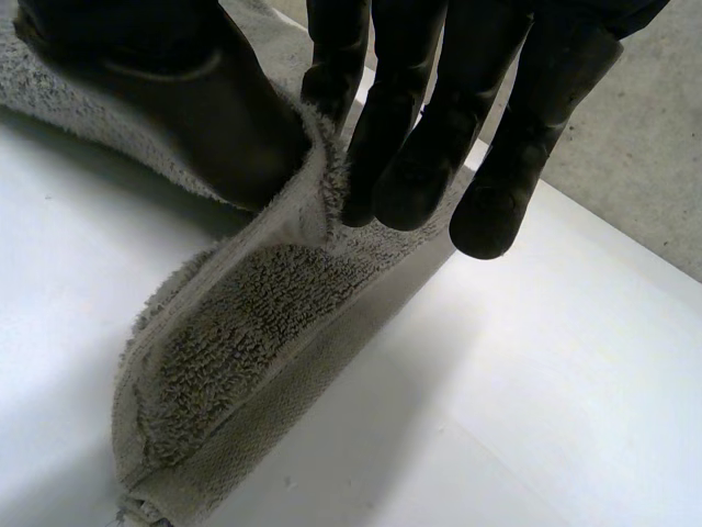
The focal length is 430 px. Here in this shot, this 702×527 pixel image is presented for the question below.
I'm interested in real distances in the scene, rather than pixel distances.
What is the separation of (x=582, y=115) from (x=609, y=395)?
47.6 centimetres

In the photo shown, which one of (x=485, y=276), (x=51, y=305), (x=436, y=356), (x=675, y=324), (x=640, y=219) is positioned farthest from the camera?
(x=640, y=219)

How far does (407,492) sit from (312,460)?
1.26 inches

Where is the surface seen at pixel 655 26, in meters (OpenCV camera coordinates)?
(0.367, -0.277, 0.510)

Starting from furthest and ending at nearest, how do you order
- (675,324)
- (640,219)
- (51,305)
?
(640,219) → (675,324) → (51,305)

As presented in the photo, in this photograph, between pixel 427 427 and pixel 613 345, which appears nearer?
pixel 427 427

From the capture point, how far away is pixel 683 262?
55.2cm

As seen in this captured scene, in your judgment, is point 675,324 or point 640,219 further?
point 640,219

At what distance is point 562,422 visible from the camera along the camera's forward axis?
0.188 m

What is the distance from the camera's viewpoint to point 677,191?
1.765 ft

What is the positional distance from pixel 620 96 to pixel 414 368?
1.811 ft

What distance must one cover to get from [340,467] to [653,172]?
0.599m

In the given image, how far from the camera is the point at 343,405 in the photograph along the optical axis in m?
0.146

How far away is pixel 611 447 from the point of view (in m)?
0.190

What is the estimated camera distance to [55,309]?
0.128 meters

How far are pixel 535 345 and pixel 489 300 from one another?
1.32 inches

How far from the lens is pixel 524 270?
305mm

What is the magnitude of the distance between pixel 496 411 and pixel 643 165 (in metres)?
0.526

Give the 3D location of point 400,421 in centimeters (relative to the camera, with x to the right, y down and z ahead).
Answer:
(1.9, 5.6, 15.1)

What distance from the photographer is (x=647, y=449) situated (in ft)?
0.659

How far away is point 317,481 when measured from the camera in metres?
0.123

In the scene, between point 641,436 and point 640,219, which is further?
point 640,219

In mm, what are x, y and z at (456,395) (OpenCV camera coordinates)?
(44, 54, 172)
